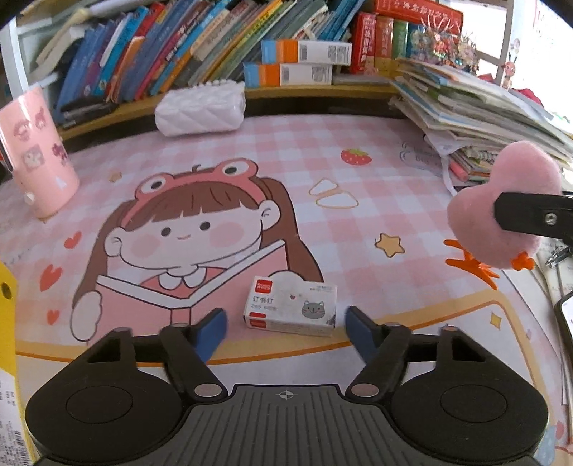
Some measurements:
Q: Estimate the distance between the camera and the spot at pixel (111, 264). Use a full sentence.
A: In camera coordinates, the spot at pixel (111, 264) has a depth of 19.2 centimetres.
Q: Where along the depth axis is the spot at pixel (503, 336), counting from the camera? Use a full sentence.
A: The estimated depth of the spot at pixel (503, 336) from the camera is 14.5 centimetres.
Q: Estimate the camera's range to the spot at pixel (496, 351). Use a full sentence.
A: The estimated depth of the spot at pixel (496, 351) from the camera is 13.9 centimetres.
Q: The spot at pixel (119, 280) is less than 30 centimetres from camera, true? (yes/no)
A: Yes.
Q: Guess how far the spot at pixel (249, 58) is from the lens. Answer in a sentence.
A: The distance between the camera and the spot at pixel (249, 58) comes out to 36.6 centimetres.
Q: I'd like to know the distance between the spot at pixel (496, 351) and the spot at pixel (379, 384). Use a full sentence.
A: A straight line from the spot at pixel (496, 351) to the spot at pixel (379, 384) would be 15.4 centimetres long.
